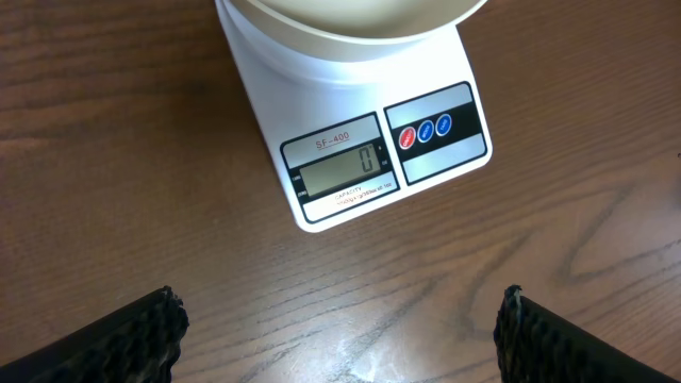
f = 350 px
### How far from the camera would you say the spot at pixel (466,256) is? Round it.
26 cm

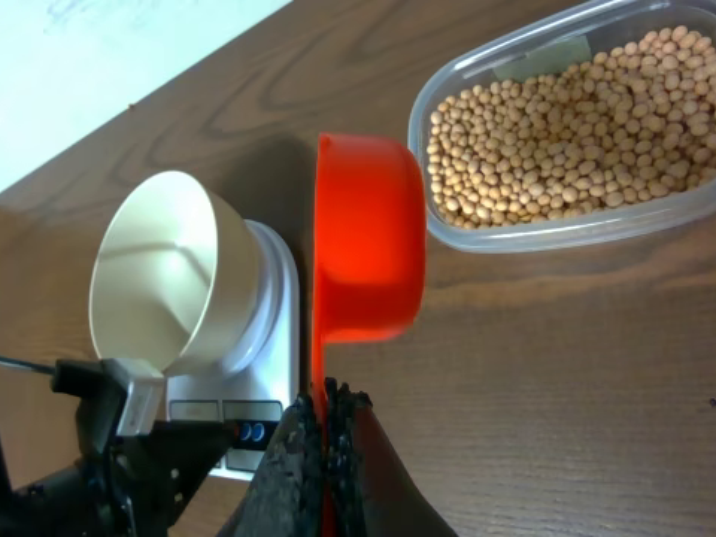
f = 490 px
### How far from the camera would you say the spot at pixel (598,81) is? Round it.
27 cm

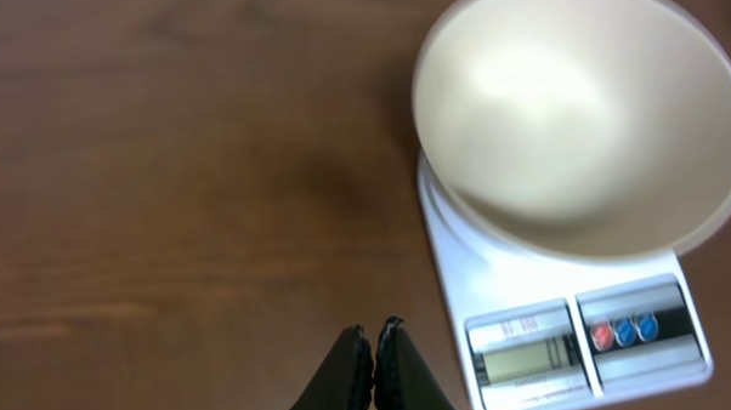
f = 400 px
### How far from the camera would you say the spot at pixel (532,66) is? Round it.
26 cm

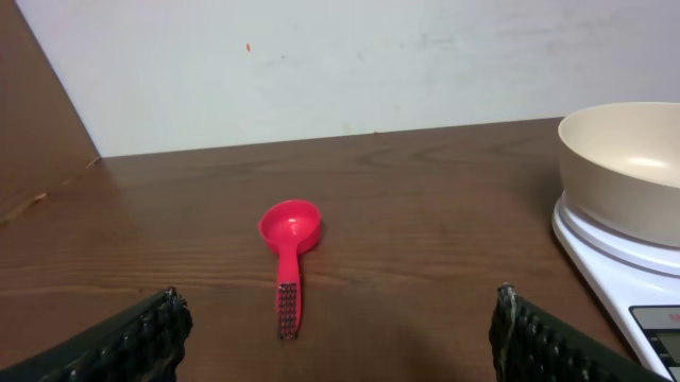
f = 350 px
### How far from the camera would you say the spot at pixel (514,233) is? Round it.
35 cm

